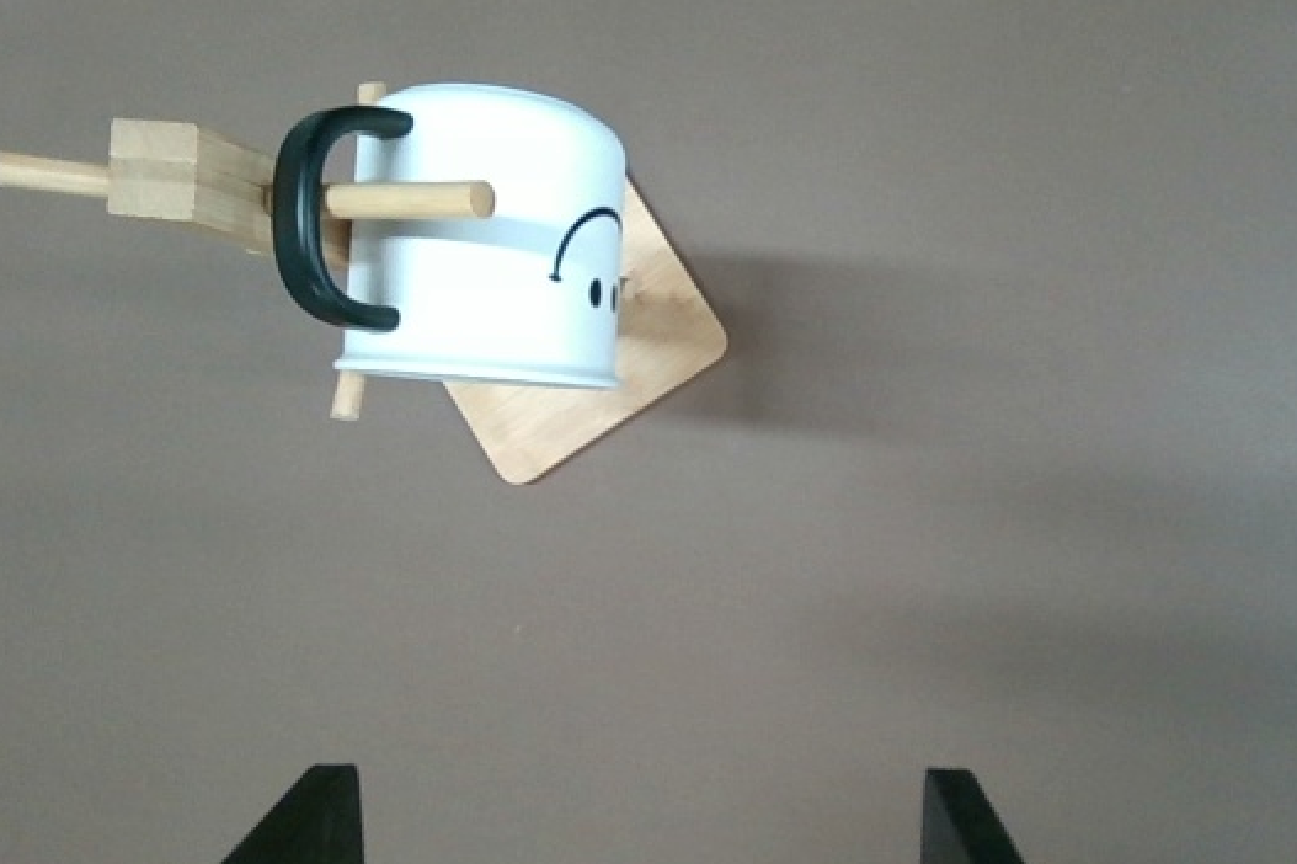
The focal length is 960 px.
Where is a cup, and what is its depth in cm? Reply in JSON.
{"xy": [505, 299], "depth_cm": 28.4}
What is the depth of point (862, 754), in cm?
56.3
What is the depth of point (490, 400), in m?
0.579
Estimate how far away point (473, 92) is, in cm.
28.4
